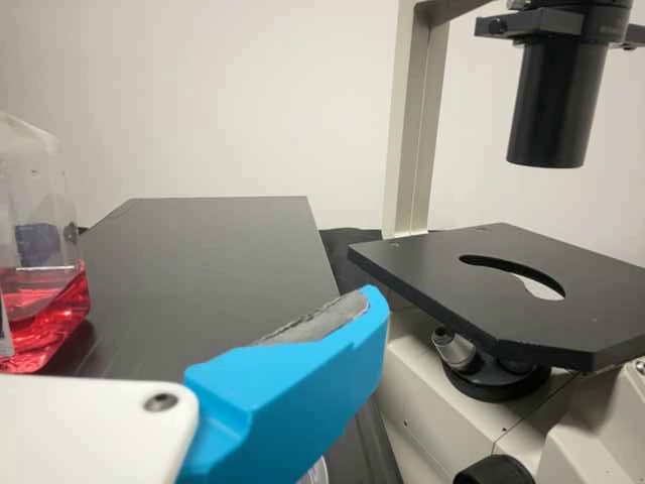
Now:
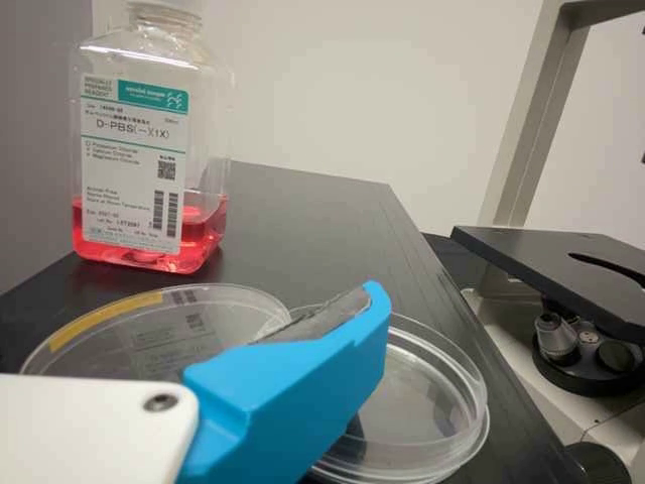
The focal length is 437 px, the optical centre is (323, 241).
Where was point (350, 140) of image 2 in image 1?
[270, 152]
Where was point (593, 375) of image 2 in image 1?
[496, 380]
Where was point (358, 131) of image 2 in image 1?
[276, 141]
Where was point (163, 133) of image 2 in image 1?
out of view
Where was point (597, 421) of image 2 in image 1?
[504, 430]
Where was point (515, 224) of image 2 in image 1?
[418, 225]
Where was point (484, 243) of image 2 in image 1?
[375, 263]
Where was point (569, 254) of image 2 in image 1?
[460, 258]
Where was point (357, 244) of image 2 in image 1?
[246, 285]
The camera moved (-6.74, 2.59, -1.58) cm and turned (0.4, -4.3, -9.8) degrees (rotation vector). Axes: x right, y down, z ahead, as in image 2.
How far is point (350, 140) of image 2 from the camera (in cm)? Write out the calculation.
Match in image 1: (270, 152)
Lens distortion: small
Without the rotation = (270, 152) rotated by (-0.4, 4.3, 9.8) degrees = (318, 151)
Parallax in x = 318 − 350 = -32 px
Pixels from centre = 318 − 323 = -5 px
Depth = (focal length × move right − pixels from centre × move ahead) ÷ parallax = (437 × (-6.74) − (-5) × (-1.58)) ÷ (-32) = (-2945.38 − 7.9) ÷ (-32) = -2953.28 ÷ (-32) = 92.3 cm
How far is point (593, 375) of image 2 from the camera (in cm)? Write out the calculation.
Match in image 1: (496, 380)
Lens distortion: small
Without the rotation = (496, 380) rotated by (-0.4, 4.3, 9.8) degrees = (508, 419)
Parallax in x = 508 − 593 = -85 px
Pixels from centre = 508 − 323 = 185 px
Depth = (focal length × move right − pixels from centre × move ahead) ÷ parallax = (437 × (-6.74) − 185 × (-1.58)) ÷ (-85) = (-2945.38 − (-292.3)) ÷ (-85) = -2653.08 ÷ (-85) = 31.2 cm
